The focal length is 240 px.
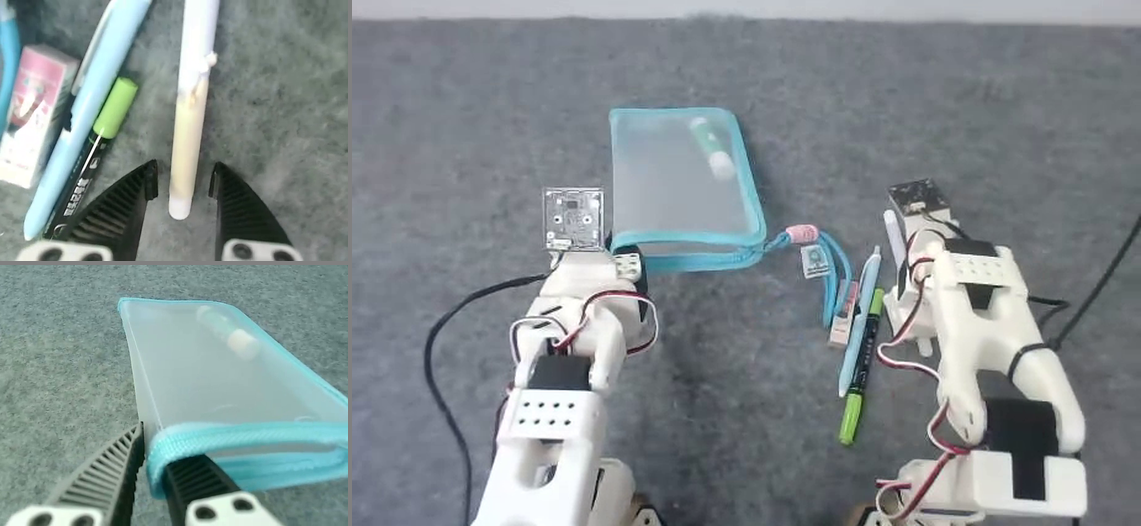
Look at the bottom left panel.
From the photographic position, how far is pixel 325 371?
9.27 inches

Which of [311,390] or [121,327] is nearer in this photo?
[311,390]

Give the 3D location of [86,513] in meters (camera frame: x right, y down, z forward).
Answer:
(-0.025, 0.034, 0.071)

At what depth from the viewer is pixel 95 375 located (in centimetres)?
22.5

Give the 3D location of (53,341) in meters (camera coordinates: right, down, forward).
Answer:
(-0.118, -0.053, 0.244)

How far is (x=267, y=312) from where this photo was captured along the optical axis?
275 millimetres

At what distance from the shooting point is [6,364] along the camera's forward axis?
0.228m

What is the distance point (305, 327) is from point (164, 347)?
0.516 feet

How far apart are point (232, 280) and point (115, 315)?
151 millimetres

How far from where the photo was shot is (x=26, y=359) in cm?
23.2

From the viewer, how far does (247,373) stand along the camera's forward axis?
0.700 ft

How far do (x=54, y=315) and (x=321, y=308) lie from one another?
0.295 meters

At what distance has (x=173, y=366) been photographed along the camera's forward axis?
21.3 centimetres

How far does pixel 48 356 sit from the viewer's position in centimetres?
23.4

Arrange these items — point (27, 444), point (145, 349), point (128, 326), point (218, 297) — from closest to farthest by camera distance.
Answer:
1. point (27, 444)
2. point (145, 349)
3. point (128, 326)
4. point (218, 297)

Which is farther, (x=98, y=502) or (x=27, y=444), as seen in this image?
(x=27, y=444)

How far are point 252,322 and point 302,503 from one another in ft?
0.571

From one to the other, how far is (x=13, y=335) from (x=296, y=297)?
313 mm

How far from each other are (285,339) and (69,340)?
22.0 centimetres

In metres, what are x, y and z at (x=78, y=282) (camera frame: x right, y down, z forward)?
(-0.112, -0.134, 0.291)

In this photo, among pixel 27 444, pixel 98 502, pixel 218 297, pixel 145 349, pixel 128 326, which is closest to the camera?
pixel 98 502

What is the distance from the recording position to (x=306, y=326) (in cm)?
26.5

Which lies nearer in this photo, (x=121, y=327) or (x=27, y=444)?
(x=27, y=444)
